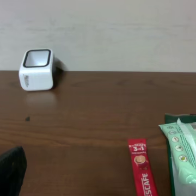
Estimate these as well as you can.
[request] Horizontal and vertical move so the jaws point at the red coffee stick @ [140, 167]?
[reply] 44 mm right; 141 mm down
[request] By how much should the gripper move forward to bring its tips level with the white scanner @ [37, 69]?
[reply] 383 mm
[request] Do I correct left or right to get aligned with the white scanner @ [37, 69]?
[reply] Left
